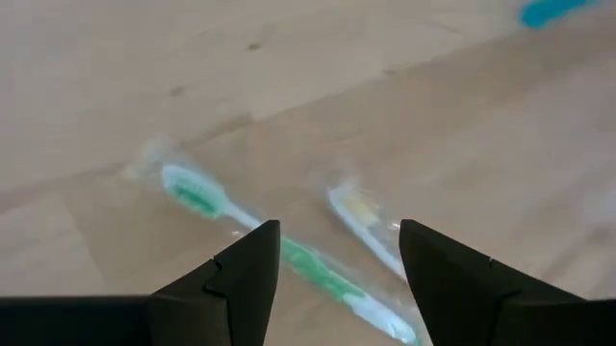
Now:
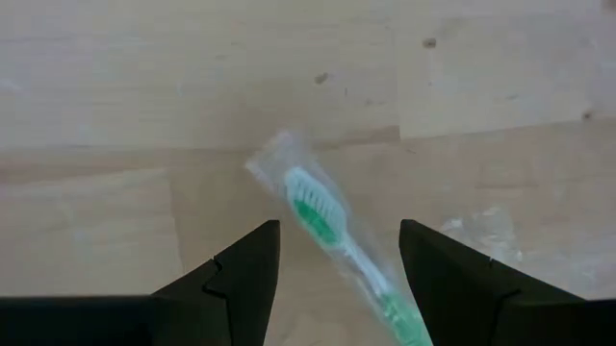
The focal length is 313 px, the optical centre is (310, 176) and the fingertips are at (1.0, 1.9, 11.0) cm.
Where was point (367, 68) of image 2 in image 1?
[210, 75]
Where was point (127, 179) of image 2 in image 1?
[26, 209]
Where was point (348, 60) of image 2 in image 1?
[194, 72]
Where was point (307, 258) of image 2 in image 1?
[196, 229]
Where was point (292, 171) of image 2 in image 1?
[166, 168]
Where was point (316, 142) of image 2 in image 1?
[180, 141]
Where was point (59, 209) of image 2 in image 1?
out of view
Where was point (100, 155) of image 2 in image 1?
out of view
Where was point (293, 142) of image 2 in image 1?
[162, 146]
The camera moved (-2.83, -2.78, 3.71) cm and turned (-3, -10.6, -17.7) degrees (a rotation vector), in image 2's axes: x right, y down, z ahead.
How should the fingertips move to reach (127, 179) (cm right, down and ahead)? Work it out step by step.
In image 1: (26, 209)
Lens distortion: small
Without the rotation = (26, 209) rotated by (3, 10.6, 17.7) degrees = (121, 121)
Parallax in y = 121 − 179 = -58 px
Pixels from centre = 121 − 176 = -55 px
Depth = (focal length × move down − pixels from centre × move ahead) / parallax = (313 × (-2.78) − (-55) × 3.71) / (-58) = (-870.14 − (-204.05)) / (-58) = -666.09 / (-58) = 11.5 cm
Right of the camera = (x − centre x) × depth / focal length = (127 − 310) × 11.5 / 313 = -6.7 cm
Down from the camera = (y − centre y) × depth / focal length = (179 − 176) × 11.5 / 313 = 0.1 cm
Offset = (right, down, depth) − fingertips = (-6.7, 0.1, 11.5) − (1.0, 1.9, 11.0) = (-7.7, -1.8, 0.5) cm
Between the fingers? no
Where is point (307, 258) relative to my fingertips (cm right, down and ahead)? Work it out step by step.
In image 1: (196, 229)
Lens distortion: small
Without the rotation = (196, 229) rotated by (3, 10.6, 17.7) degrees = (250, 184)
Parallax in y = 184 − 258 = -74 px
Pixels from centre = 184 − 176 = 8 px
Depth = (focal length × move down − pixels from centre × move ahead) / parallax = (313 × (-2.78) − 8 × 3.71) / (-74) = (-870.14 − 29.68) / (-74) = -899.82 / (-74) = 12.2 cm
Right of the camera = (x − centre x) × depth / focal length = (307 − 310) × 12.2 / 313 = -0.1 cm
Down from the camera = (y − centre y) × depth / focal length = (258 − 176) × 12.2 / 313 = 3.2 cm
Offset = (right, down, depth) − fingertips = (-0.1, 3.2, 12.2) − (1.0, 1.9, 11.0) = (-1.1, 1.3, 1.2) cm
Between the fingers? maybe
